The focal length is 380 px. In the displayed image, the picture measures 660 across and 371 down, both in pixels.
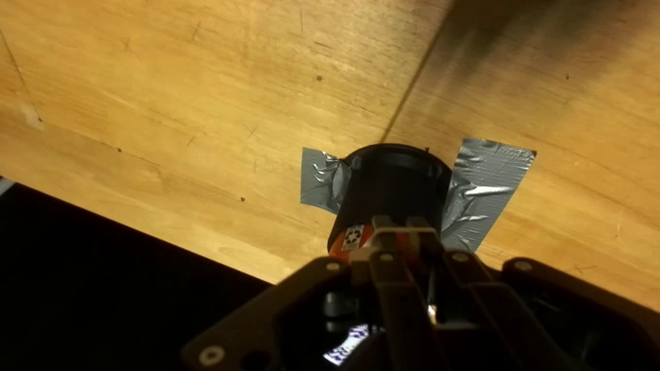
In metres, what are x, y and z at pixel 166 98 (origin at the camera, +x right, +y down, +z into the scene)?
(-0.138, -0.075, 0.314)

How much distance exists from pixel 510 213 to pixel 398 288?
0.235m

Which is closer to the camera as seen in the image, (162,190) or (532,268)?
(532,268)

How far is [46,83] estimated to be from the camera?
1.135ft

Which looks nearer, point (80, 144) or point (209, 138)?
point (209, 138)

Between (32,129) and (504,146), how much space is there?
46.6cm

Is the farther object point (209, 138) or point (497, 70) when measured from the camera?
point (209, 138)

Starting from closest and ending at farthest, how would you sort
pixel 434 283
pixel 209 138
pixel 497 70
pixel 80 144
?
1. pixel 434 283
2. pixel 497 70
3. pixel 209 138
4. pixel 80 144

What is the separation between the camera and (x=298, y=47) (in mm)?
246

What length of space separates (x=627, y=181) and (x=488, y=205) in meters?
0.090

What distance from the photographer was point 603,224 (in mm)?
283

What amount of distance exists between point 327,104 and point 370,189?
0.069 metres

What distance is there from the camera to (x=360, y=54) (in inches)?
9.38

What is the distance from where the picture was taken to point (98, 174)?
1.435ft

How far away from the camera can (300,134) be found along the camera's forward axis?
30.2cm

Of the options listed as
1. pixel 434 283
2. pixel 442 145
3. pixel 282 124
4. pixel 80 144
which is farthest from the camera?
pixel 80 144

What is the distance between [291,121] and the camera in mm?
294

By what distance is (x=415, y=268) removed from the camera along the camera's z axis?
0.144m

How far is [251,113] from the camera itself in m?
0.299

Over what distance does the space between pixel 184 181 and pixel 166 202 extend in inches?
2.44

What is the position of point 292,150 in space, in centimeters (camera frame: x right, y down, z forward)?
(-3.4, -3.2, 31.8)

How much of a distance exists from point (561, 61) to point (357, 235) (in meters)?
0.156

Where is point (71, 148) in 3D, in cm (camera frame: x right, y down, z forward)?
(-28.4, -4.4, 41.3)
